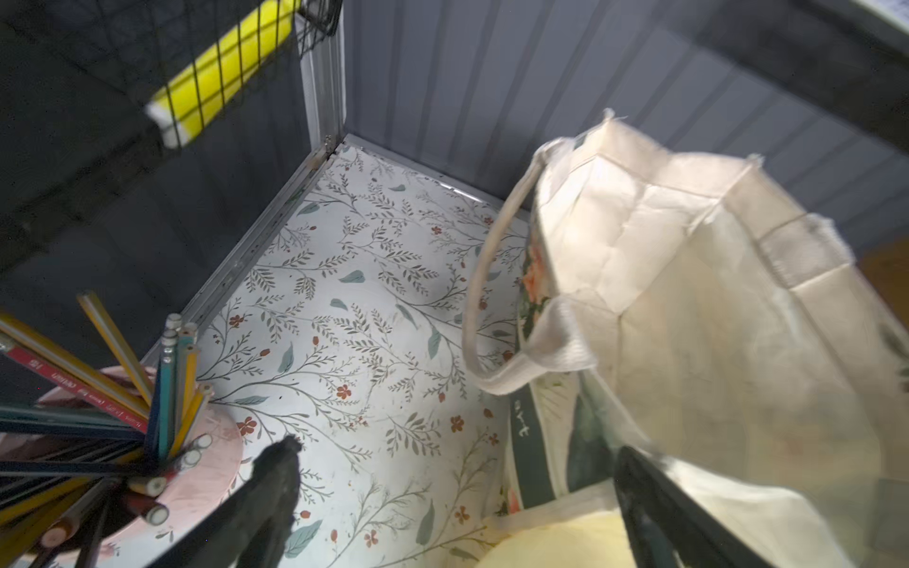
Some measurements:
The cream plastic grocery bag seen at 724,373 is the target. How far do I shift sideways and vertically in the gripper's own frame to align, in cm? Move 22.6 cm right and 9.2 cm down.
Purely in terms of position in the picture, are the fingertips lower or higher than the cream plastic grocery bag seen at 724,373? In the picture, the fingertips appear lower than the cream plastic grocery bag seen at 724,373.
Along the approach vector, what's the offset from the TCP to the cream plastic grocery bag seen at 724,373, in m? 0.141 m more.
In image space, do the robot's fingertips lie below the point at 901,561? No.
